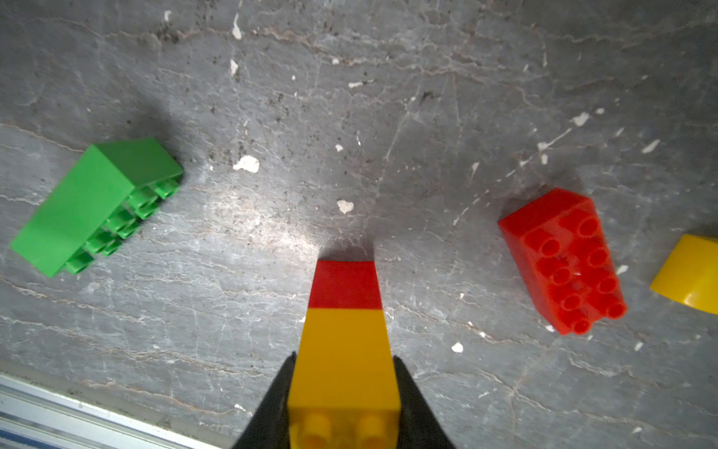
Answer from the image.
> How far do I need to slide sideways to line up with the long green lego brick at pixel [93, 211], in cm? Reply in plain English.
The sideways correction needed to align the end effector with the long green lego brick at pixel [93, 211] is 9.3 cm to the left.
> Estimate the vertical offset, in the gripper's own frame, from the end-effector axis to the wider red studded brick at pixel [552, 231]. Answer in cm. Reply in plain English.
The gripper's vertical error to the wider red studded brick at pixel [552, 231], expressed in its own frame, is 3.7 cm up.
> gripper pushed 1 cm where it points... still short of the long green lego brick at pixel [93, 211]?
yes
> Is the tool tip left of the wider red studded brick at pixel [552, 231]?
yes
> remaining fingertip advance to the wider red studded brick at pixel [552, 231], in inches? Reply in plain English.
Along the gripper's pointing direction, the wider red studded brick at pixel [552, 231] lies ahead of the fingertips by 1.3 in.
